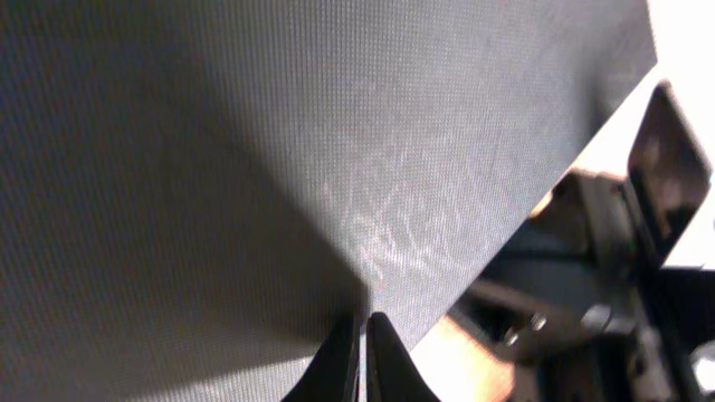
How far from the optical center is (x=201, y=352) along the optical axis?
79 mm

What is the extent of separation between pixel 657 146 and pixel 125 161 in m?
0.140

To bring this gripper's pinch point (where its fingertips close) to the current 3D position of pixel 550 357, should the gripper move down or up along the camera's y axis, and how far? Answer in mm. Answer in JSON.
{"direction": "down", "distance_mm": 28}

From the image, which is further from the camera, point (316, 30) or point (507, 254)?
point (507, 254)

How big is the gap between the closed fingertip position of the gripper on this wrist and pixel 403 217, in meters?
0.033

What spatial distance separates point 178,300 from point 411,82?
0.240ft

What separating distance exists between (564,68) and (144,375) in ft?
0.480

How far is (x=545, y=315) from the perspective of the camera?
123 mm

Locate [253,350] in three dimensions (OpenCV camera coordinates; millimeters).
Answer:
(-25, 35, 85)

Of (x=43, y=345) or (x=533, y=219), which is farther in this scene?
(x=533, y=219)

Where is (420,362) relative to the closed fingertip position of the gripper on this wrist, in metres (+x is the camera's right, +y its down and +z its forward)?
(0.045, 0.085, 0.171)

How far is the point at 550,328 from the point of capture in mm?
128

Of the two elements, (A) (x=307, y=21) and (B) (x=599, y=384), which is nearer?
(A) (x=307, y=21)

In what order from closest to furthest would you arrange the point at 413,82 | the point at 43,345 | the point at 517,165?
the point at 43,345 → the point at 413,82 → the point at 517,165

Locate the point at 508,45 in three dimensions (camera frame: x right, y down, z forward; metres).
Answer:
(0.043, -0.046, 0.105)

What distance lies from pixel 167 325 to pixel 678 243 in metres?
0.137

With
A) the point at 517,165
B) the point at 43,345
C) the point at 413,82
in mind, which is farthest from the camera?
the point at 517,165

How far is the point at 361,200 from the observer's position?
0.092 m

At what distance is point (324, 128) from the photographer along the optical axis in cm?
8.1

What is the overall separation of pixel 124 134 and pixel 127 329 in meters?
0.038

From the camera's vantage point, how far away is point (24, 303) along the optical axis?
0.061m

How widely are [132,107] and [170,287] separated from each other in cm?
3.5

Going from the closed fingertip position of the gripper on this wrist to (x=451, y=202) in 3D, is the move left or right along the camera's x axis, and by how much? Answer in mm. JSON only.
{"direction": "right", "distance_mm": 29}

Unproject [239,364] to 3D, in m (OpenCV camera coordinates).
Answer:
(-0.028, 0.038, 0.084)

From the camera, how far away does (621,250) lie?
0.416ft

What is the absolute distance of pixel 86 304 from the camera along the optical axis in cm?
6.6

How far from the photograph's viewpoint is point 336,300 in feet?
0.310
